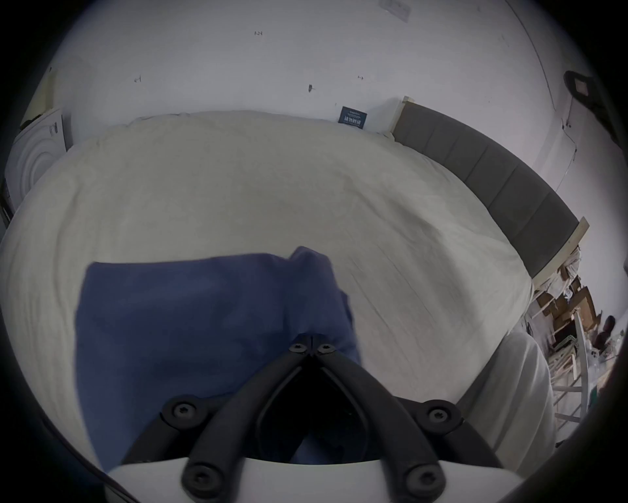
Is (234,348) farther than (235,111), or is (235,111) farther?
(235,111)

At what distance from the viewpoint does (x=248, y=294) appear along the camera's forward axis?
0.473 feet

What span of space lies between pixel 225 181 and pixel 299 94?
0.92 m

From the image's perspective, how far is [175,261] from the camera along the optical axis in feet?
0.48

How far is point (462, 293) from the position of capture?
0.23 meters

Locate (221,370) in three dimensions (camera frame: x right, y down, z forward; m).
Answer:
(-0.065, 0.083, 0.104)

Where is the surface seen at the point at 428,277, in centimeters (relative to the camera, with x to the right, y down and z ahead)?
(16.1, 3.5, 23.0)

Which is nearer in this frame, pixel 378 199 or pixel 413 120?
pixel 378 199

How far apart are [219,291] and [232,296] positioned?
0.039 ft

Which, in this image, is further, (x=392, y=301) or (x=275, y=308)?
(x=392, y=301)

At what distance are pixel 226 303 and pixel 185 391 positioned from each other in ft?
0.26

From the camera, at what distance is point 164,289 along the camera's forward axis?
0.402 ft

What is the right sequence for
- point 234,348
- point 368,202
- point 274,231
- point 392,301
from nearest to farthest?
1. point 234,348
2. point 392,301
3. point 274,231
4. point 368,202

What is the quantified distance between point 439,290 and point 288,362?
235 millimetres

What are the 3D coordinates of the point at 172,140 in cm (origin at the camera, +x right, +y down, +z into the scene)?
(-36.0, -28.5, 32.4)

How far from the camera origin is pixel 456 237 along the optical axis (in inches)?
12.88

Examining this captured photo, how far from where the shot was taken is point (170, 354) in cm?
9.4

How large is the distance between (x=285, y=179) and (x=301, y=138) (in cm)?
27.3

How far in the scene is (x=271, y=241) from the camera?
20.0 centimetres

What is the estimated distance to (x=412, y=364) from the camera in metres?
0.15

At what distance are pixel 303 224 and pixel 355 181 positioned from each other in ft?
0.61

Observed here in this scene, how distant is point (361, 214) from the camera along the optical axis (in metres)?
0.28

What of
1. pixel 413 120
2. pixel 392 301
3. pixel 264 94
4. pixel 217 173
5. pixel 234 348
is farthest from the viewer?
pixel 413 120
